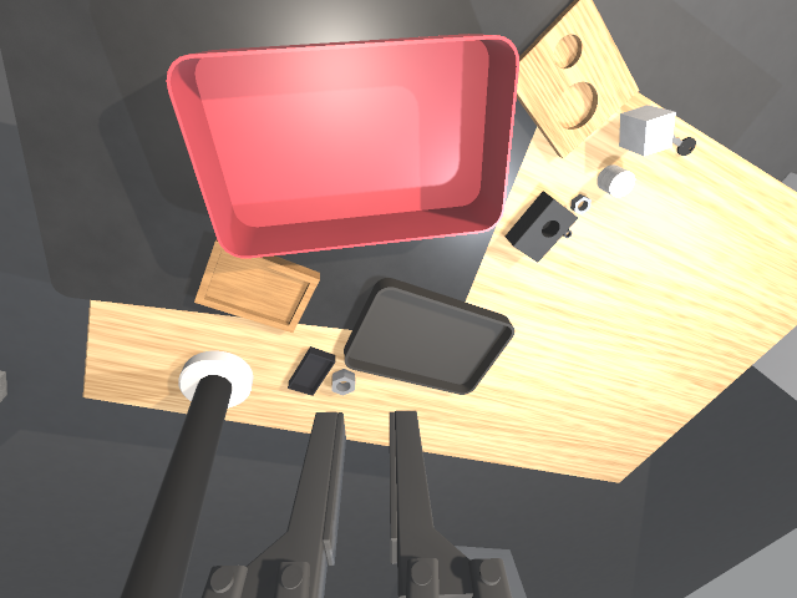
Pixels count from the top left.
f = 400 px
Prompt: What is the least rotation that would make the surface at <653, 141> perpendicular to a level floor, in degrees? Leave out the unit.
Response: 90

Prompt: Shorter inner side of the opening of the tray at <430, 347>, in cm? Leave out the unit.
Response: 13.1

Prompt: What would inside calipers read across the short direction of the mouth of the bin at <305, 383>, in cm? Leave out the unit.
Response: 3.4

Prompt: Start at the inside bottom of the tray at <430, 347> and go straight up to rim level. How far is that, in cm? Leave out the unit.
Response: 1.8

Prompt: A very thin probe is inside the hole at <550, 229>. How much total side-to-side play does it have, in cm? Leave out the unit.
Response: 2.2

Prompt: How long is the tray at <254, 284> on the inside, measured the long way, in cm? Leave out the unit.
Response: 10.0

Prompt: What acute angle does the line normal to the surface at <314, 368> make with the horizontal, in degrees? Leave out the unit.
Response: 90

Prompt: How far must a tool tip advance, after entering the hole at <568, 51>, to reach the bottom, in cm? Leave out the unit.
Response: 0.9

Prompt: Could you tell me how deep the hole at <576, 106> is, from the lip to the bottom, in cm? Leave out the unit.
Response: 1.0

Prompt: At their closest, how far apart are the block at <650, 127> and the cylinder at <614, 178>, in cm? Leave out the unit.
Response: 2.0

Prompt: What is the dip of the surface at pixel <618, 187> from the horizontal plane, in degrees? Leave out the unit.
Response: 1

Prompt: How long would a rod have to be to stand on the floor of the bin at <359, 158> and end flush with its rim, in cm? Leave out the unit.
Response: 6.8

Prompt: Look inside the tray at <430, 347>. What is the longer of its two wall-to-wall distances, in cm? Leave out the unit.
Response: 19.8

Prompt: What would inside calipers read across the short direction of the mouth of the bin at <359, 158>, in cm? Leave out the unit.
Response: 16.1

